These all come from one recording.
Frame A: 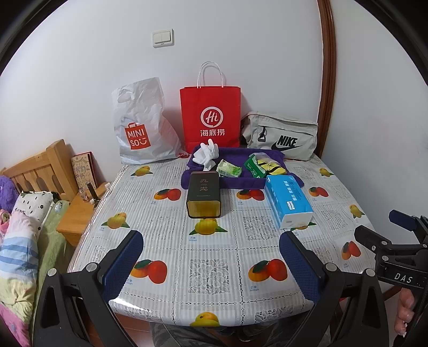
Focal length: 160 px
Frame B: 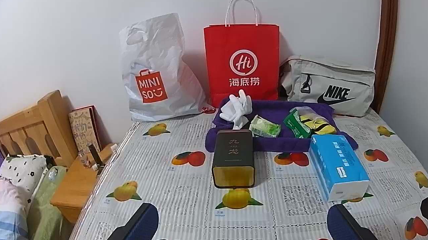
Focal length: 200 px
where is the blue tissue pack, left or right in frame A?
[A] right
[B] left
[A] right
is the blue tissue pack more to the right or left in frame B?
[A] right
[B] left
[A] right
